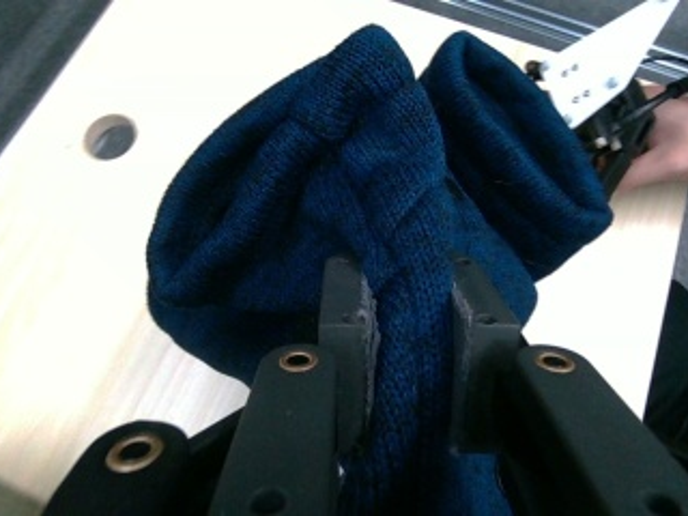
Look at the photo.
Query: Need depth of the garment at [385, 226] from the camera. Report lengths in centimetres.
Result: 9.5
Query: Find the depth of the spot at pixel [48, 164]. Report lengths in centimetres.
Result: 44.1
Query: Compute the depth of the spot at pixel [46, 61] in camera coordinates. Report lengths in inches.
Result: 55.2
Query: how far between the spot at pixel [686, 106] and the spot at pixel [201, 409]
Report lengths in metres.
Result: 0.433
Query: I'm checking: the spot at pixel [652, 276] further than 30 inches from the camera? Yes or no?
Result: No.
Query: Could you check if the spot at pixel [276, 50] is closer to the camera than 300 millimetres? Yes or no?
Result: No.
